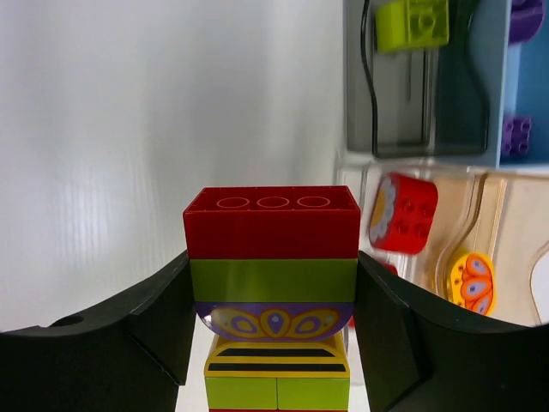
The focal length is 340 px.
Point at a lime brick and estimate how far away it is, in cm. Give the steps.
Pixel: (412, 21)
Endpoints: (375, 27), (449, 27)
Size in the image = 449 − 375 = 74 px
Actual size ≈ 5.3 cm
Distance from the camera = focal length × actual size ÷ size in the image = 340 × 5.3 ÷ 74 = 24.4 cm
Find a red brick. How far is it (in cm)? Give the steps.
Pixel: (403, 210)
Endpoints: (393, 252), (411, 177)
Size in the image = √((411 − 393)² + (252 − 177)²) = 77 px
Actual size ≈ 5.9 cm
Distance from the camera = focal length × actual size ÷ size in the image = 340 × 5.9 ÷ 77 = 26.1 cm
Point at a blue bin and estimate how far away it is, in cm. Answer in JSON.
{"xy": [523, 86], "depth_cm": 27.5}
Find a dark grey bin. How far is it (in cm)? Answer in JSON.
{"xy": [360, 129], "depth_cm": 27.5}
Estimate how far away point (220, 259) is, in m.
0.12
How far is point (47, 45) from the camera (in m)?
0.23
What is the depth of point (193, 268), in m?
0.13
